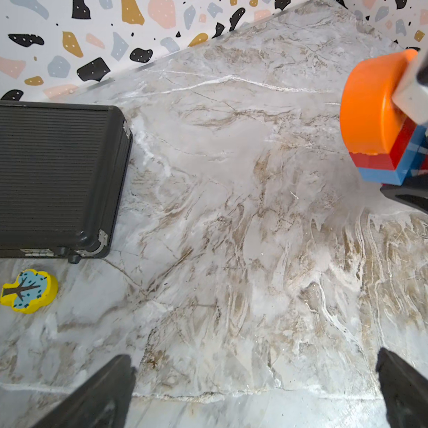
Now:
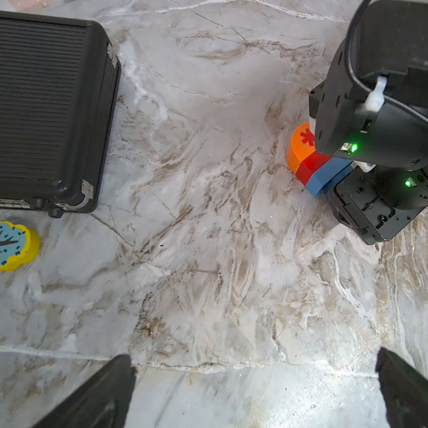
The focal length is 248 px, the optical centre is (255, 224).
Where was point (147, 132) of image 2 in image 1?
[154, 187]
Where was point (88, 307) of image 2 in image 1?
[98, 343]
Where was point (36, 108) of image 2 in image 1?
[65, 174]
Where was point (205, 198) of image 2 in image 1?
[204, 240]
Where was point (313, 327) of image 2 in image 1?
[305, 353]
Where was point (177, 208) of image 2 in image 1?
[179, 250]
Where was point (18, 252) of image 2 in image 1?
[39, 295]
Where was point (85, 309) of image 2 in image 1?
[96, 346]
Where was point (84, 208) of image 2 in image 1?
[99, 254]
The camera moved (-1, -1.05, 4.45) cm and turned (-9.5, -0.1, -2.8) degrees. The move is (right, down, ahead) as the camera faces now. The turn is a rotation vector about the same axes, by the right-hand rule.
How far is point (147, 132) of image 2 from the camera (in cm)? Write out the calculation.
Match in image 1: (154, 187)
Lens distortion: small, but non-square pixels can throw off triangulation
Estimated depth ≈ 33.2 cm
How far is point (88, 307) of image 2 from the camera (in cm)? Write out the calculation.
Match in image 1: (98, 343)
Lens distortion: small, but non-square pixels can throw off triangulation
Estimated depth ≈ 26.9 cm
